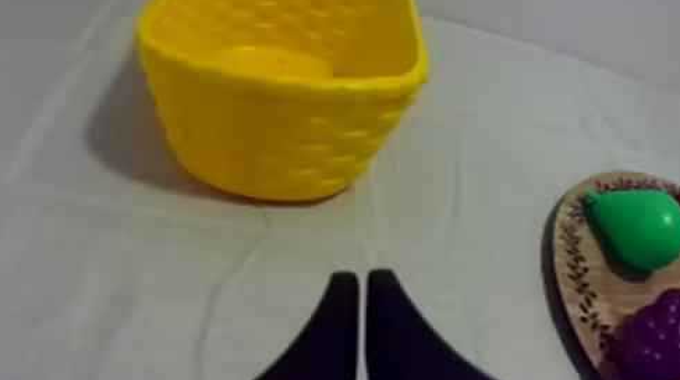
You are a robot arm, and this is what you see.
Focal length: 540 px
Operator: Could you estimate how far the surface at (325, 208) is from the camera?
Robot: 40.1cm.
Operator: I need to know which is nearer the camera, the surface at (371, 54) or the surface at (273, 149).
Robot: The surface at (273, 149).
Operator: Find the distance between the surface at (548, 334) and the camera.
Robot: 34.8cm.
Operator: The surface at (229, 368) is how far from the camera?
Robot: 28.8cm.
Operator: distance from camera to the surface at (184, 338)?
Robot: 29.6cm.
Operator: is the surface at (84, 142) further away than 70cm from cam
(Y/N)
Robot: N.
